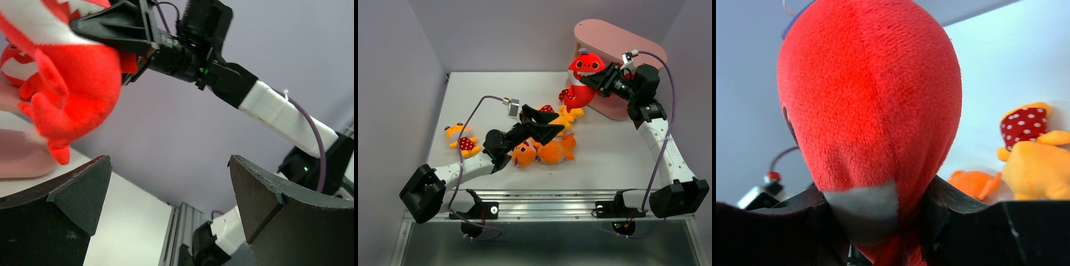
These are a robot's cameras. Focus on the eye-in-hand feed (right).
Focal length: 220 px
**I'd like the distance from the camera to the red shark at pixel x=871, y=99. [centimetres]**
about 7.0 cm

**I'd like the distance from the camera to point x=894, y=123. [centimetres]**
about 7.2 cm

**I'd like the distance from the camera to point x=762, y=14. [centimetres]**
about 66.0 cm

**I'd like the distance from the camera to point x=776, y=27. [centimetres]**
about 68.4 cm

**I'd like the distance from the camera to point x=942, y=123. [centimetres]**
about 8.1 cm

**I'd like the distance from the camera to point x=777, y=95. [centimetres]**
about 72.2 cm

